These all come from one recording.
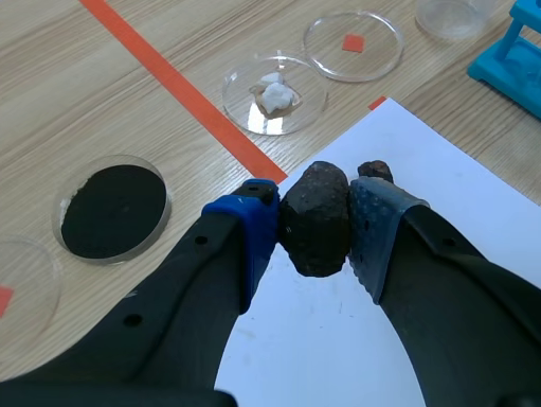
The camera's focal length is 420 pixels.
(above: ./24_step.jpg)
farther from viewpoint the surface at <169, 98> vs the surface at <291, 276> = the surface at <169, 98>
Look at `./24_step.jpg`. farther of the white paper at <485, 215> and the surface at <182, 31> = the surface at <182, 31>
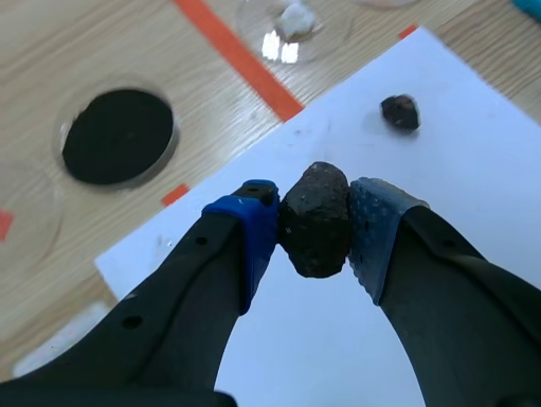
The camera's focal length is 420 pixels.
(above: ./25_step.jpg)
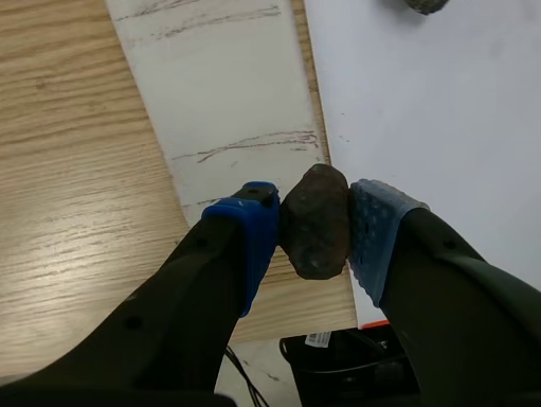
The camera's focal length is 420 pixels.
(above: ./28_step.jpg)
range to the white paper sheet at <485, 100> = 6.5 inches
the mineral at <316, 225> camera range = 5.0 inches
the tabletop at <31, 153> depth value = 7.2 inches
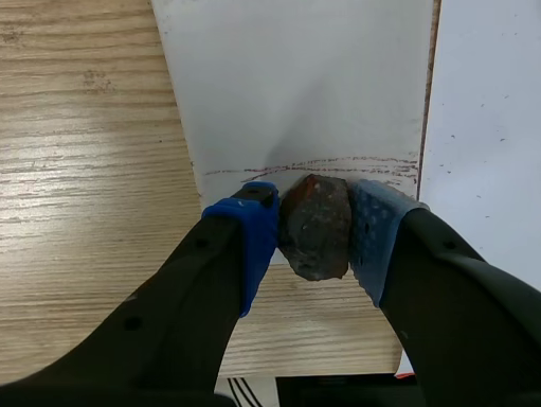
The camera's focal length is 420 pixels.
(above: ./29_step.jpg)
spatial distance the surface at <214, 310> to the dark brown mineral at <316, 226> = 1.7 inches
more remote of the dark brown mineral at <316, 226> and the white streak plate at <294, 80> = the dark brown mineral
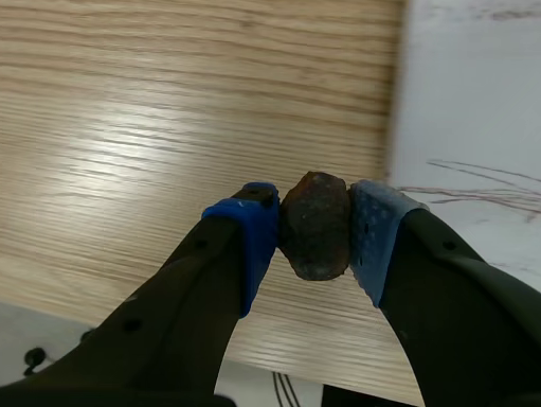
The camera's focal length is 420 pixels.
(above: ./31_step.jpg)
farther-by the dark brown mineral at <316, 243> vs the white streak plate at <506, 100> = 1.4 inches
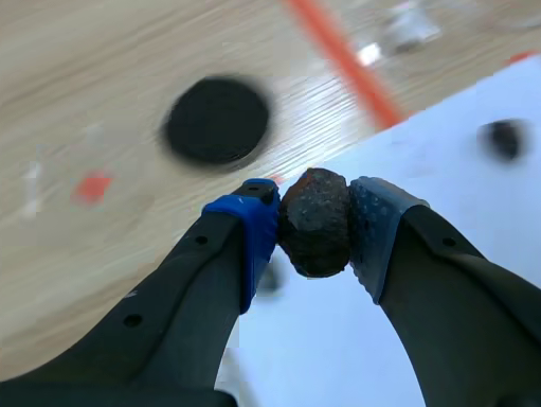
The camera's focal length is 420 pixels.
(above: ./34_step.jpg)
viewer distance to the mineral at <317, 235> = 4.9 inches
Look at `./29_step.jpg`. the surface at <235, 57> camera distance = 4.0 inches
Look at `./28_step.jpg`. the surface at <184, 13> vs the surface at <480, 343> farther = the surface at <184, 13>
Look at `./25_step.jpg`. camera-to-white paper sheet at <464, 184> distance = 10.9 inches
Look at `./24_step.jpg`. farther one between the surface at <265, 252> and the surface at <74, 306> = the surface at <74, 306>
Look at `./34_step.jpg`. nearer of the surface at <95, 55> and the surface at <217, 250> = the surface at <217, 250>
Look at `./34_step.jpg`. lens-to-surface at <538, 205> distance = 10.5 inches
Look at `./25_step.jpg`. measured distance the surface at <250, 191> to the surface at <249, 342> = 5.9 inches
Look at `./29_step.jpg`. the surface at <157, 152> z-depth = 5.0 inches
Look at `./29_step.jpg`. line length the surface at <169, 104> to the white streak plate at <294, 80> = 1.5 inches
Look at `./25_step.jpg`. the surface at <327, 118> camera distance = 11.8 inches
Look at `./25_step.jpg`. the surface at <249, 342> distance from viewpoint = 9.8 inches
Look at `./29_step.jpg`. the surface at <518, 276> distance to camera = 5.8 inches
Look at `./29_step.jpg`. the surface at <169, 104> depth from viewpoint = 4.7 inches
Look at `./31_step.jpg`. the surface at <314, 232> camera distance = 5.1 inches
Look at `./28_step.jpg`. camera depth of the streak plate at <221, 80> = 6.1 inches
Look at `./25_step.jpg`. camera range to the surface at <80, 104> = 12.3 inches
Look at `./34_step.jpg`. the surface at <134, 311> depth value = 3.0 inches
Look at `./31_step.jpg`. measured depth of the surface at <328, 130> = 5.0 inches
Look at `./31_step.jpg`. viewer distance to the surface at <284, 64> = 4.7 inches
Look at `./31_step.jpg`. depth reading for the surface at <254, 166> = 5.5 inches
